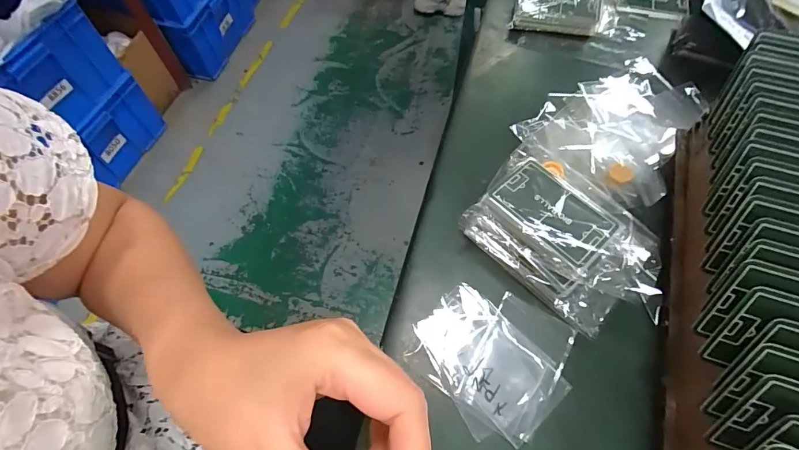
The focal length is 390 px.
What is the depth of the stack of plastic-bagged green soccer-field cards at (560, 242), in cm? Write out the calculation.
Edge pixels: (490, 183), (657, 321)
Physical span ≈ 16.6 cm
Apparent span = sqrt((657 - 490)^2 + (321 - 183)^2) = 217 px
Depth = focal length * physical span / apparent span = 390 * 16.6 / 217 = 29.8 cm
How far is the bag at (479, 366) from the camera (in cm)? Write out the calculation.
Edge pixels: (441, 296), (554, 409)
Physical span ≈ 11.5 cm
Apparent span = sqrt((554 - 441)^2 + (409 - 296)^2) = 160 px
Depth = focal length * physical span / apparent span = 390 * 11.5 / 160 = 28.0 cm
